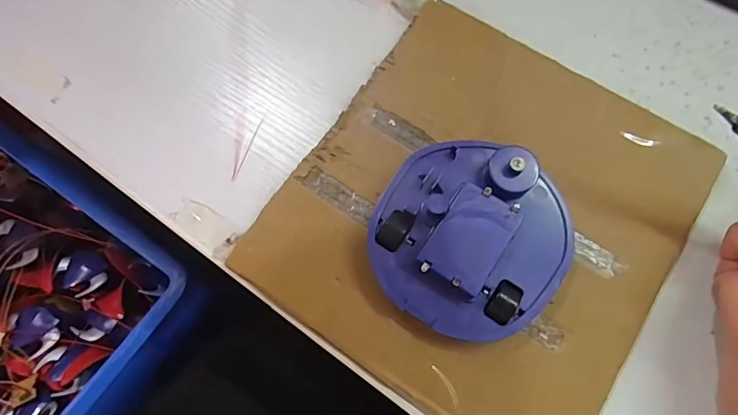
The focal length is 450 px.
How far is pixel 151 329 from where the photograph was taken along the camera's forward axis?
1.325 ft

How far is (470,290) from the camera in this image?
0.237 metres

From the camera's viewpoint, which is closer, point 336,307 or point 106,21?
point 336,307

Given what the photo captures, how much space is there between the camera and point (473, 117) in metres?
0.285

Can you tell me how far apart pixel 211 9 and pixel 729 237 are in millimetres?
354

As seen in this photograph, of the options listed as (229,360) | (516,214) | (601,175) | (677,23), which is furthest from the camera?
(229,360)

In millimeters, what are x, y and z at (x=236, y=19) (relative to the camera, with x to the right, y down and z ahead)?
(-94, -134, 323)

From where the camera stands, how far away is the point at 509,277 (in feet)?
0.816

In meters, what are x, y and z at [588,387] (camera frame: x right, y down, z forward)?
(0.119, 0.097, 0.245)

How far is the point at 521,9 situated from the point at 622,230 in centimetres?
16.5

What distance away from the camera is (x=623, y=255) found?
0.264 meters

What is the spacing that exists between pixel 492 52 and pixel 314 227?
15.5cm

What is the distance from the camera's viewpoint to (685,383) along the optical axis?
0.823ft

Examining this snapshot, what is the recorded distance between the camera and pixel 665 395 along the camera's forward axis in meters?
0.250

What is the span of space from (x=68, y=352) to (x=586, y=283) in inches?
20.43

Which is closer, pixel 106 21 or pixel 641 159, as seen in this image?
pixel 641 159

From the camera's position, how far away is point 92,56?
315mm

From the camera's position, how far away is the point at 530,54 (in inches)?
11.14

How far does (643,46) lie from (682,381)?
0.213 metres

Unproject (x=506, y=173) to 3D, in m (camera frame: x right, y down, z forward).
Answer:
(0.076, -0.019, 0.250)

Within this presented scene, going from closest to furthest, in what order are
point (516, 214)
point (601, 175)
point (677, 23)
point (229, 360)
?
point (516, 214) < point (601, 175) < point (677, 23) < point (229, 360)

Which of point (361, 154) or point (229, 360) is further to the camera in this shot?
point (229, 360)

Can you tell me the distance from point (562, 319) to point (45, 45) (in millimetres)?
381
